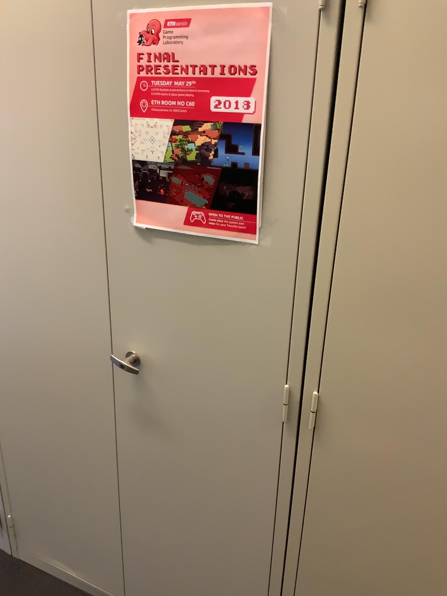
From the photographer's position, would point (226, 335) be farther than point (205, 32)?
Yes

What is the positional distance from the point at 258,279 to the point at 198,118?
1.11 ft

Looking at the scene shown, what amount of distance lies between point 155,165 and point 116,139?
115 mm

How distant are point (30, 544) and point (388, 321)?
1517 mm

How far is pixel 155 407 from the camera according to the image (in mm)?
1268

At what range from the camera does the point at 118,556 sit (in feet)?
5.04

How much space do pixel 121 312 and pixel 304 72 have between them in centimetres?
69

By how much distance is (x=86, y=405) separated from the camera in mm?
1388

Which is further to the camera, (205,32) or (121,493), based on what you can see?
(121,493)

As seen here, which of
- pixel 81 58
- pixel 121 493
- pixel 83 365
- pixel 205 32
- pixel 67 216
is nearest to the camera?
pixel 205 32

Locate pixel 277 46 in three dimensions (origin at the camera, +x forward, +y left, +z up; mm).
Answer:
(865, -95, 427)

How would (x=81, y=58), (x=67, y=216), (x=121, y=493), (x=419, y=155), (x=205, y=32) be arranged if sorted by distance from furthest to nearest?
(x=121, y=493) → (x=67, y=216) → (x=81, y=58) → (x=205, y=32) → (x=419, y=155)

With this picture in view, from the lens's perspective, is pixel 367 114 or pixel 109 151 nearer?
pixel 367 114

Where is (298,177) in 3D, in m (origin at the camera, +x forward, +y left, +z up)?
(0.92, -0.14, 0.21)

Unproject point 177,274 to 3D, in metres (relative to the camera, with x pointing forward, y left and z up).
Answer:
(1.11, 0.10, 0.04)

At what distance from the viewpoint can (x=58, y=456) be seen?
59.7 inches

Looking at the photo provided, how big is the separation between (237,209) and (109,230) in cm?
34

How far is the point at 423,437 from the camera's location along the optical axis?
3.19 feet

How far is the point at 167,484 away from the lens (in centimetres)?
134

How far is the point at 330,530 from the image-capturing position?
1.14 m

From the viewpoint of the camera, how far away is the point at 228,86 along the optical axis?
0.92 meters

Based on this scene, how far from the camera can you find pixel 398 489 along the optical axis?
103 centimetres

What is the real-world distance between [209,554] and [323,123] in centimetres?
113
